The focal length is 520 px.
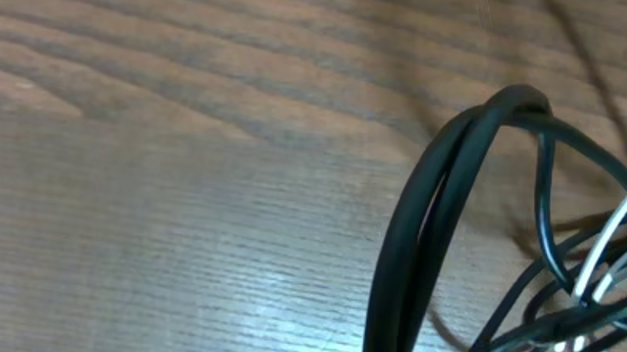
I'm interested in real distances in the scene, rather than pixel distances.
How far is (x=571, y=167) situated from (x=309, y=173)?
0.112 m

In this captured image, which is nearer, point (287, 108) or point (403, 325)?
point (403, 325)

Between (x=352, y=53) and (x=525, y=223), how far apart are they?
0.102 meters

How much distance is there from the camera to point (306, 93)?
0.723 ft

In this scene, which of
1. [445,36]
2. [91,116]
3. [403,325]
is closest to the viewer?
[403,325]

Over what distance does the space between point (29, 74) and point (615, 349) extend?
11.01 inches

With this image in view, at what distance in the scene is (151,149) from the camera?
0.230m

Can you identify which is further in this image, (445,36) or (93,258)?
(93,258)

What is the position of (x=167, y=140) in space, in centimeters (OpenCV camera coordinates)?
(-6.0, -1.5, 22.9)

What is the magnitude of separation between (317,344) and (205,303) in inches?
2.09

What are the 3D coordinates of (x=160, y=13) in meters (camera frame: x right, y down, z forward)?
(-0.061, -0.065, 0.224)

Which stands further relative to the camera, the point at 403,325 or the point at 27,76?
the point at 27,76

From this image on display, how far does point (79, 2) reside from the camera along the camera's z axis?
22.8 cm

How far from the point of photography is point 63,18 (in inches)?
9.01

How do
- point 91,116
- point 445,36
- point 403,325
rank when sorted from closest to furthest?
point 403,325 → point 445,36 → point 91,116

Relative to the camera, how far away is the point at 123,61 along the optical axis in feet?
0.747

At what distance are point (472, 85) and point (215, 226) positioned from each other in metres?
0.124

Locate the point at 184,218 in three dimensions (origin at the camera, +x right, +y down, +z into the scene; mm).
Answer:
(-55, 19, 232)

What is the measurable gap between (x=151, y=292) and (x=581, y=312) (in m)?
0.188

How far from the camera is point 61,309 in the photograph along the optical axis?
0.242 meters

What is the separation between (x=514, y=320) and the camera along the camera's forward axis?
219mm

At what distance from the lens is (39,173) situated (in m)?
0.237

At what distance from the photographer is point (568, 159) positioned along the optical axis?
21.0 centimetres
